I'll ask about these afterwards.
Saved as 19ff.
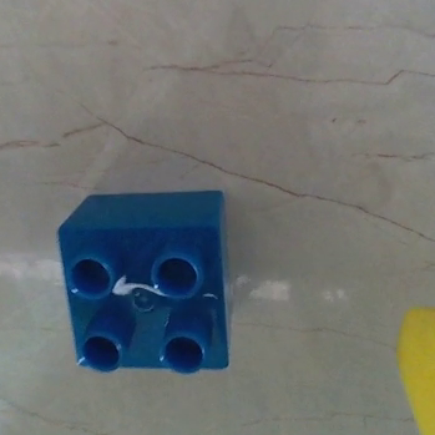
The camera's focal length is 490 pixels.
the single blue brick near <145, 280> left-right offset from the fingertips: left 7 millimetres
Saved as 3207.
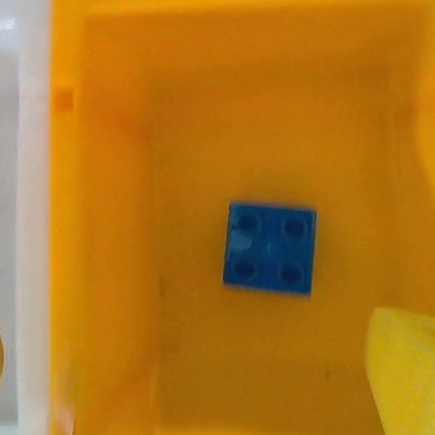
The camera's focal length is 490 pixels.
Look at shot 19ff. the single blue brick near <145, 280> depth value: 95 millimetres
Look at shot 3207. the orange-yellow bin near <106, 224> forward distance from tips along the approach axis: 59 millimetres
